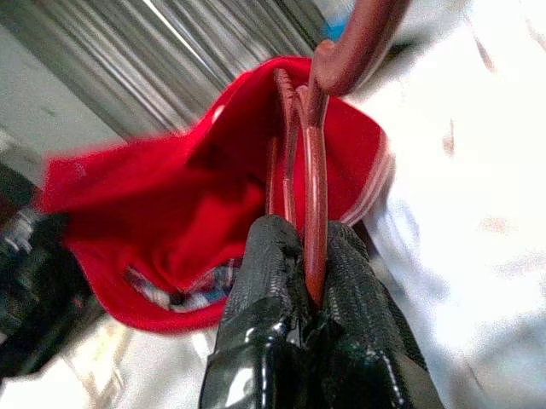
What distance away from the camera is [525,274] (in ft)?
0.57

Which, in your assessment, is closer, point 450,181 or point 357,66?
point 357,66

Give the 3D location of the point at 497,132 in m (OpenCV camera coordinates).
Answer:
(0.155, -0.049, 0.240)

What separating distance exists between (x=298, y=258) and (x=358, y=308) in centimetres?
1.5

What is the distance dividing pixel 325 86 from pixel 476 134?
23.5 cm

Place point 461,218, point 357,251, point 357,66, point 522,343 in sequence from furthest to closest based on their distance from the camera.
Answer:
point 461,218 > point 522,343 > point 357,251 > point 357,66

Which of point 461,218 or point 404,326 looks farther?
point 461,218

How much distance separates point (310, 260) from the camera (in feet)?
0.22

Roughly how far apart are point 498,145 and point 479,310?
120 millimetres

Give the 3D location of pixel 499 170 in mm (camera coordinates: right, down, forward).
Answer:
(145, -20, 223)

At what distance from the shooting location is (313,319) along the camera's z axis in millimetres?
64

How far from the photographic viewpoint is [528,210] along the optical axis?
0.19m

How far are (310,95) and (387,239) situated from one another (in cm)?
19.3

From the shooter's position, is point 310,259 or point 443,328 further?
point 443,328

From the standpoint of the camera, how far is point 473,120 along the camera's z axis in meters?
0.26

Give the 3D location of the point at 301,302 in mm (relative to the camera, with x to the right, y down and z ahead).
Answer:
(5, 18, 62)

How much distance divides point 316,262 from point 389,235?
0.19m

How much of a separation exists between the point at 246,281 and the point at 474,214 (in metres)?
0.20

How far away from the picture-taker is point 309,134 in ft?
0.25

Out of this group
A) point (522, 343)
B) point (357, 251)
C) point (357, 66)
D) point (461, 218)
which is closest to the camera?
point (357, 66)

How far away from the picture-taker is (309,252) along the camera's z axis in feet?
0.23

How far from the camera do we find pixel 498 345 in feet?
0.54

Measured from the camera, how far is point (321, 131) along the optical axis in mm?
77
